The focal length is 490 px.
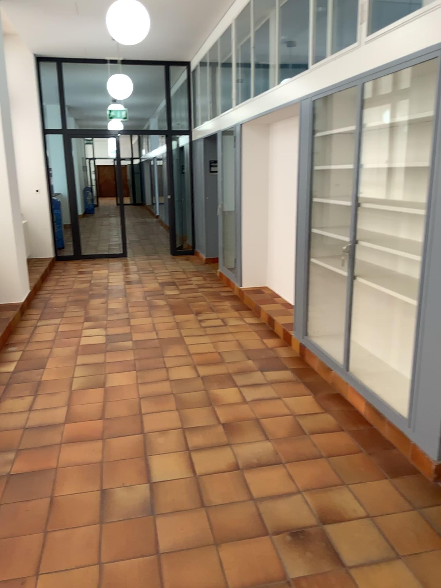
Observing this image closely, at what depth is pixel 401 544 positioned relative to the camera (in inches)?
83.9

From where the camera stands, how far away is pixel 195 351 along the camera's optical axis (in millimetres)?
4426

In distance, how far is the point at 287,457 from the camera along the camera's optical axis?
2789 millimetres

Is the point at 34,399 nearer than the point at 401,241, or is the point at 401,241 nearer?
the point at 401,241

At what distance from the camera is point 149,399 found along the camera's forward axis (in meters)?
3.49

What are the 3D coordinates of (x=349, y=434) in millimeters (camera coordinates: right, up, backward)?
(806, -911, -3025)

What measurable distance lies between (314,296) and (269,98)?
6.22 ft

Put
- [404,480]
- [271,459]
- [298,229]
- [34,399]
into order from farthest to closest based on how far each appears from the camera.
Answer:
[298,229] > [34,399] > [271,459] > [404,480]

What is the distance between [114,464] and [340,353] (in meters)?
2.15

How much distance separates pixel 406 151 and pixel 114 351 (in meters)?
2.91

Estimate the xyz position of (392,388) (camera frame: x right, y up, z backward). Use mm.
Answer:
(1149, -668, -3229)

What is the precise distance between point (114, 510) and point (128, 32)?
3773mm

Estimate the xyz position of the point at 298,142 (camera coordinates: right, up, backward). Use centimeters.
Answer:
(65, 118, -397)

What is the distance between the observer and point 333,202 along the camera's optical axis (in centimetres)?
399

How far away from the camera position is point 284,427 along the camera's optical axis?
10.2 ft

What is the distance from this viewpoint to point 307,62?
394 centimetres

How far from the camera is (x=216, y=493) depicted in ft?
8.12

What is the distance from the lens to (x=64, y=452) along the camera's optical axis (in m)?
2.85

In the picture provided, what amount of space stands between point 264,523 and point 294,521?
0.14m

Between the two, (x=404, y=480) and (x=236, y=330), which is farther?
(x=236, y=330)

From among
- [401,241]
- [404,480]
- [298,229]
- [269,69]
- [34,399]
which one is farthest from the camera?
[269,69]

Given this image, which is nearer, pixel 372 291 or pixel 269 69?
pixel 372 291

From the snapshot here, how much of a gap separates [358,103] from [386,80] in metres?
0.28
